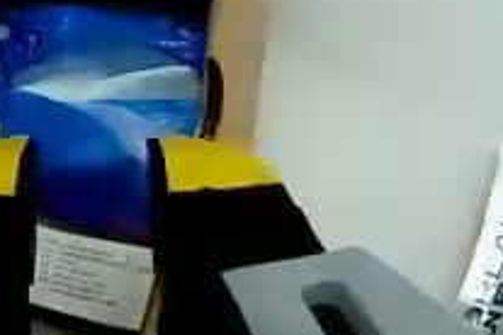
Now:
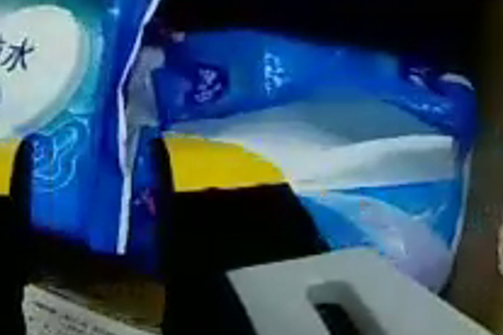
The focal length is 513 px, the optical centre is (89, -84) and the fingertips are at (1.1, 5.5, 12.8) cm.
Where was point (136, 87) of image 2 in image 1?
out of view
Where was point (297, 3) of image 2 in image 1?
out of view
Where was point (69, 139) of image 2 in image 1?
out of view
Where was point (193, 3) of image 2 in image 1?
out of view
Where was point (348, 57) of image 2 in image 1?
[136, 19]
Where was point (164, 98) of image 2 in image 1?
[5, 60]
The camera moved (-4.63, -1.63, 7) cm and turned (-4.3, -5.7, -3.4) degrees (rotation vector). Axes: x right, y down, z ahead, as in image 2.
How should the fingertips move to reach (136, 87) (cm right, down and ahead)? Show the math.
Same point in image 1: out of view, so can't triangulate
Estimated depth: about 17.7 cm
Right of the camera: about 1.7 cm
Down from the camera: about 6.2 cm
Offset = (right, down, depth) - fingertips = (1.7, 6.2, 17.7) - (1.1, 5.5, 12.8) = (0.6, 0.7, 4.9) cm
Is that point where the fingertips would close? no
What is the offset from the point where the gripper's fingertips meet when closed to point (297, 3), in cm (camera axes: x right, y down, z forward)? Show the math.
Same point in image 1: out of view, so can't triangulate
Estimated depth: about 15.6 cm
Right of the camera: about 6.8 cm
Down from the camera: about 2.9 cm
Offset = (right, down, depth) - fingertips = (6.8, 2.9, 15.6) - (1.1, 5.5, 12.8) = (5.7, -2.6, 2.8) cm
Is that point where the fingertips would close? no
